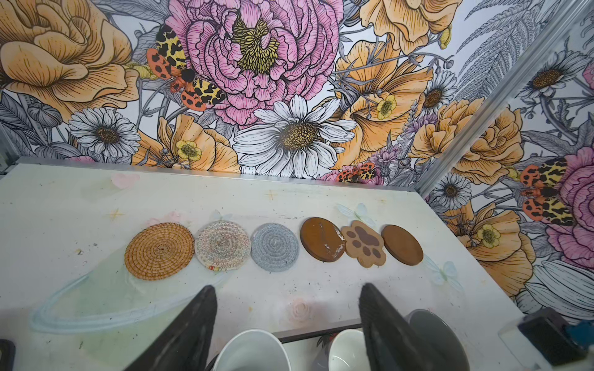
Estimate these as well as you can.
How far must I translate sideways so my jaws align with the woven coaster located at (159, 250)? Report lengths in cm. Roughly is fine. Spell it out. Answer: left twenty-three centimetres
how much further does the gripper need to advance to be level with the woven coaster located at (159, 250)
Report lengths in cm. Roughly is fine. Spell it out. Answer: twenty-two centimetres
